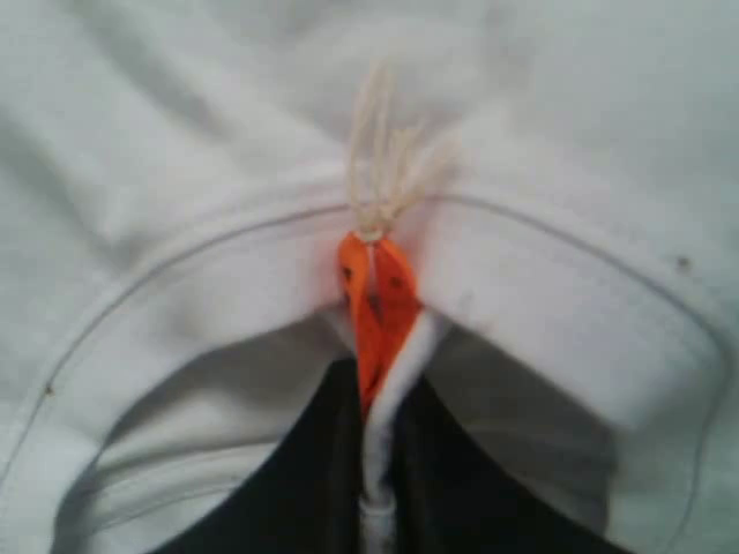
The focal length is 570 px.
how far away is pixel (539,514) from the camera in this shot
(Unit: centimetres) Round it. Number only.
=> 6
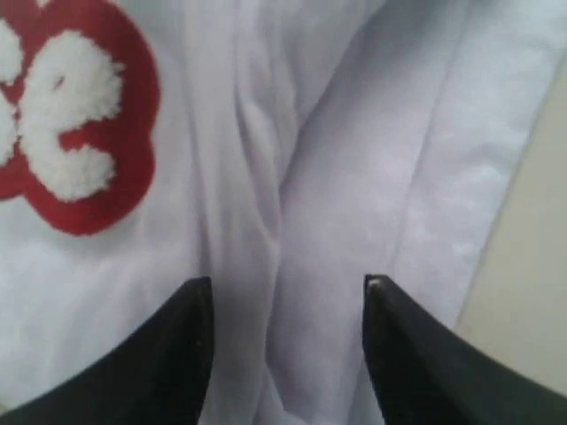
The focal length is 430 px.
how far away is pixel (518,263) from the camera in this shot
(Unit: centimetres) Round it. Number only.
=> 13
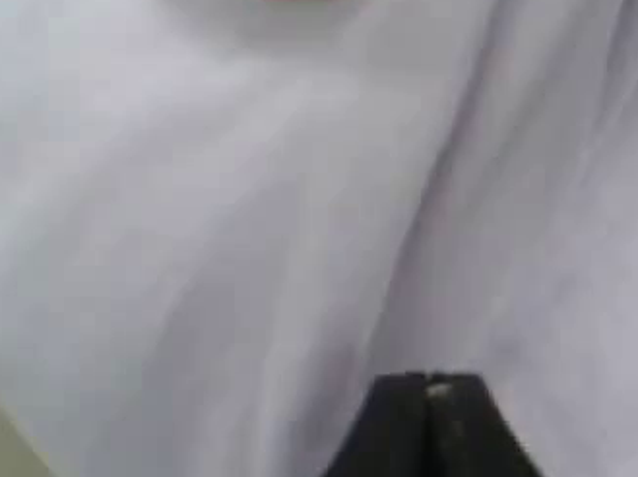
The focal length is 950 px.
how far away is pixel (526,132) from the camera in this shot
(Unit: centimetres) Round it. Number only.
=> 14
